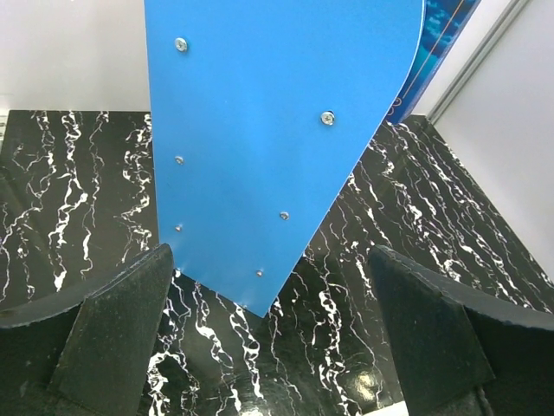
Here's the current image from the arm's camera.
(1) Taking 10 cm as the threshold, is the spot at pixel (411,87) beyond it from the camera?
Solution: Yep.
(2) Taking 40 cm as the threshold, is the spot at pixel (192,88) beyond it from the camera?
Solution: Nope.
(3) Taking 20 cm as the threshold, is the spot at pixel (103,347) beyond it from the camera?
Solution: Nope.
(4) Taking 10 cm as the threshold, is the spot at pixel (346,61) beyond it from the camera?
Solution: Yep.
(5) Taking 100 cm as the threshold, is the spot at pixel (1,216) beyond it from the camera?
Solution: Nope.
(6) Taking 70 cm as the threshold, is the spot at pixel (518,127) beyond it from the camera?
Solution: Yep.
